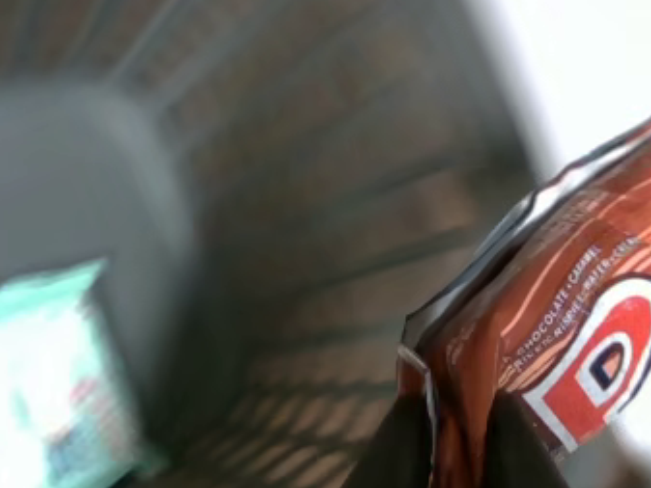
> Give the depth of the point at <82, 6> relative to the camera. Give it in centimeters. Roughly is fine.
34 centimeters.
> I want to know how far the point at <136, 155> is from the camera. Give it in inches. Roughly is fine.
16 inches.
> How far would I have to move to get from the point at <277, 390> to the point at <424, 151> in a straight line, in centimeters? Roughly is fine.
17 centimeters.
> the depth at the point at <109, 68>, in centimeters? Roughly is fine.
41 centimeters.
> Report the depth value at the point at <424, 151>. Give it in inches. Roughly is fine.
11 inches.
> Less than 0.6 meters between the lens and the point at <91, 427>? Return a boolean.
True
